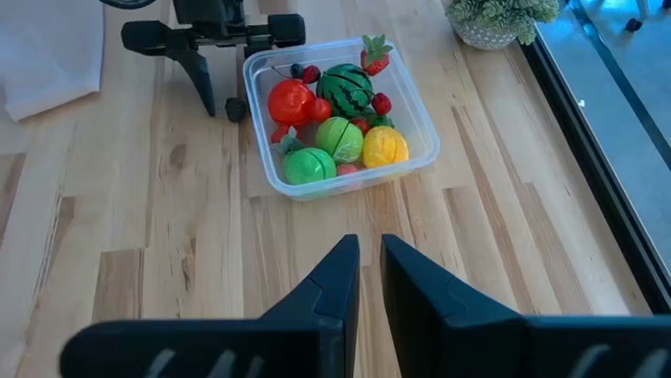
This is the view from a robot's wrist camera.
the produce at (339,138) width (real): 5.3 cm
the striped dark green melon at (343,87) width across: 5.5 cm
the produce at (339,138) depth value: 36.8 cm
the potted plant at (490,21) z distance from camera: 43.5 cm
